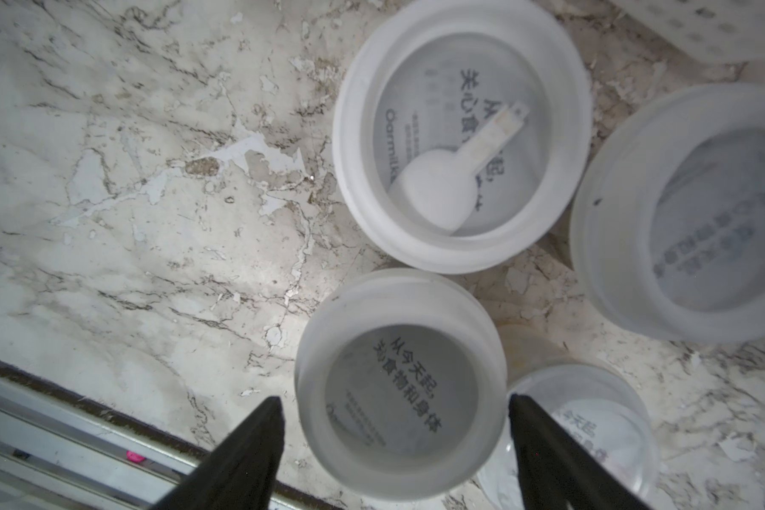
- the white plastic basket seen at (720, 30) side relative to gripper (left/right): Right
- the small white spoon seen at (434, 190) L/R of the fingertips: Right
- fingers to the white plastic basket seen at (720, 30) forward along the gripper's axis: 3.9 in
- the small white spoon seen at (434, 190) vertical alignment error from the gripper's centerline, hand camera: Up by 2.6 in
